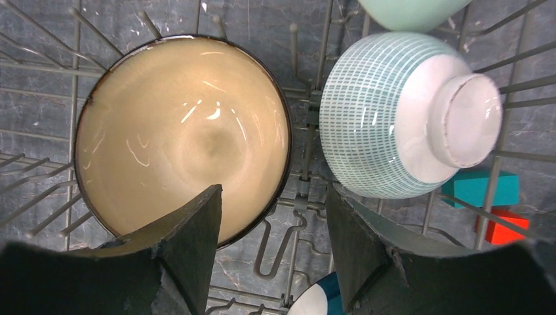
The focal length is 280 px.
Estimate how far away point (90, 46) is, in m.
0.285
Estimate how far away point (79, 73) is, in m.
0.289
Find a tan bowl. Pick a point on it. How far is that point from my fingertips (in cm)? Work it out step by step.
Where the fingertips would meet: at (273, 190), depth ≈ 15.0 cm
Tan bowl: at (184, 127), depth ≈ 20.4 cm
Forward = object depth - fingertip depth = 20.4 - 15.0 = 5.4 cm
Right of the fingertips ≈ -6.5 cm
Down from the fingertips ≈ -3.9 cm
Straight-line distance = sqrt(forward^2 + right^2 + down^2) = sqrt(5.4^2 + (-6.5)^2 + (-3.9)^2) = 9.3 cm
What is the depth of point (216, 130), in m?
0.207
